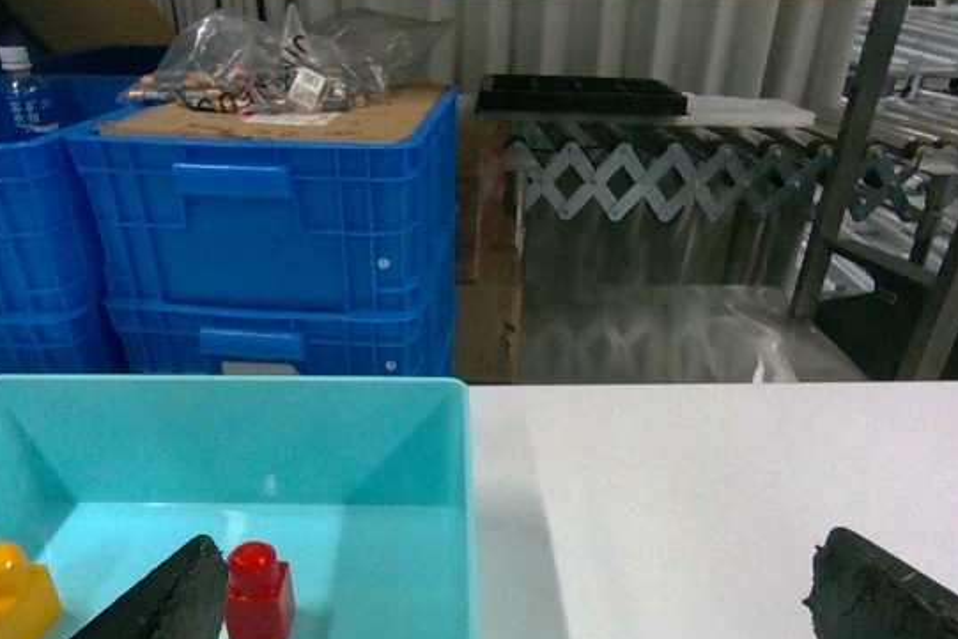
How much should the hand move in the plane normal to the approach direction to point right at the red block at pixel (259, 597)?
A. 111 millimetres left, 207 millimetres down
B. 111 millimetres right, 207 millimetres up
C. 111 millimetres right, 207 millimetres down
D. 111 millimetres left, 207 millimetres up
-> A
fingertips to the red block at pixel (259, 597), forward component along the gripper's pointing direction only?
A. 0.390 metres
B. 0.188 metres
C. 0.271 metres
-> B
